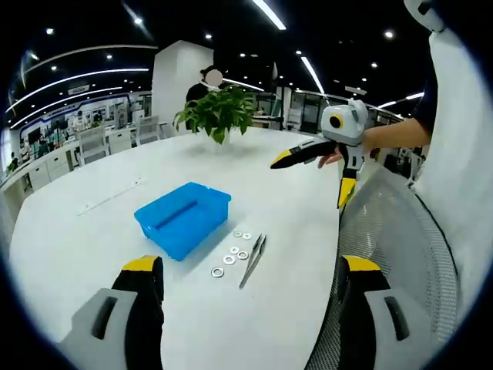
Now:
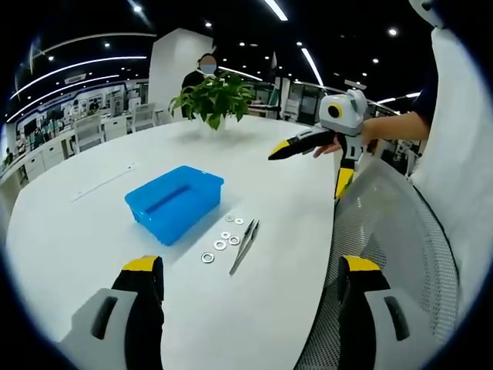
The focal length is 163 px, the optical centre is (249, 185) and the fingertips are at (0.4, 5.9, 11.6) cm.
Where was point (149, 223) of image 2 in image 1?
[158, 238]
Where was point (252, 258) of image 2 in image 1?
[261, 271]
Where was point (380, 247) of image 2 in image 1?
[385, 256]
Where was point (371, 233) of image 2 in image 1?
[376, 243]
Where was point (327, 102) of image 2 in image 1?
[329, 112]
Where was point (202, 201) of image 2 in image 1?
[210, 217]
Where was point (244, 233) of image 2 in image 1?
[252, 248]
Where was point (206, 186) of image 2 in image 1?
[214, 203]
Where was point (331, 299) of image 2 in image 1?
[336, 306]
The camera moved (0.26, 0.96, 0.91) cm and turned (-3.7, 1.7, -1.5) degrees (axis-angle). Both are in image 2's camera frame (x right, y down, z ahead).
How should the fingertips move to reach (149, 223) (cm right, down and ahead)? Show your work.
Same point in image 1: (158, 238)
Lens distortion: too large to triangulate
Estimated depth ≈ 20.3 cm
Right of the camera ≈ -14.9 cm
Down from the camera ≈ 5.5 cm
From the fingertips = (right, down, depth) - fingertips = (-14.9, 5.5, 20.3) - (0.4, 5.9, 11.6) = (-15.3, -0.4, 8.7) cm
Would the fingertips close on that exact spot? no
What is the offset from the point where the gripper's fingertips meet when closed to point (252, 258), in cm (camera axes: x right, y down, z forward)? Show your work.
Same point in image 1: (261, 271)
Lens distortion: small
With the camera's turn undone = (261, 271) rotated by (3.7, -1.7, 1.5) degrees = (254, 258)
Shift in x = 254 - 252 = 2 px, too small to triangulate
Estimated depth ≈ 22.7 cm
Right of the camera ≈ 0.4 cm
Down from the camera ≈ 11.0 cm
From the fingertips = (right, down, depth) - fingertips = (0.4, 11.0, 22.7) - (0.4, 5.9, 11.6) = (0.0, 5.1, 11.1) cm
Would the fingertips close on that exact spot? no
